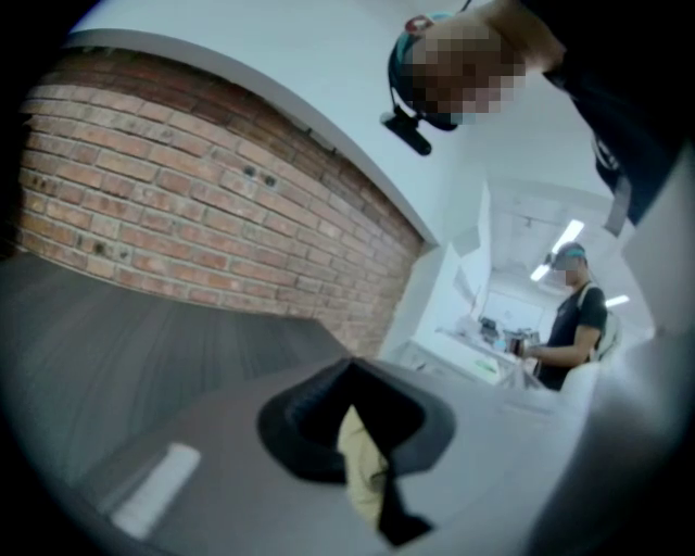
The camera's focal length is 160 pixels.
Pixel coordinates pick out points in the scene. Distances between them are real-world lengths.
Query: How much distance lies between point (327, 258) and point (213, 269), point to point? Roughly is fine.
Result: 0.41 metres.
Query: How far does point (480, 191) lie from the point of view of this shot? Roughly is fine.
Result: 0.86 metres.
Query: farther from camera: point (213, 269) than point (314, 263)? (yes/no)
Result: No.
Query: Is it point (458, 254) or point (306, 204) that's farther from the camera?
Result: Point (458, 254).
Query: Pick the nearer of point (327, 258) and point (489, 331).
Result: Point (327, 258).
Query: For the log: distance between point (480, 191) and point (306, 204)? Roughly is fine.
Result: 1.15 metres.
